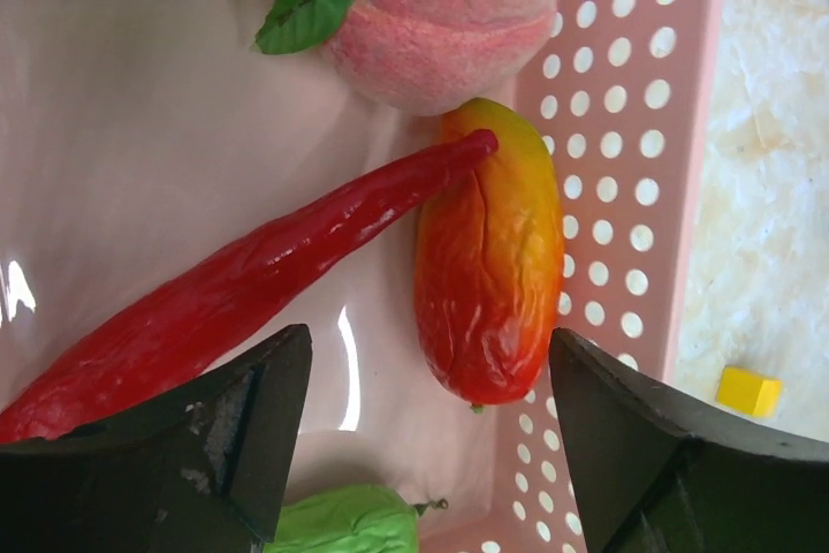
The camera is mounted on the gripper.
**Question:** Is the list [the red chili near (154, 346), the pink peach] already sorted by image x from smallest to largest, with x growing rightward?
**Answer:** yes

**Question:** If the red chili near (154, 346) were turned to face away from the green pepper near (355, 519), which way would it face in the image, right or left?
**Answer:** left

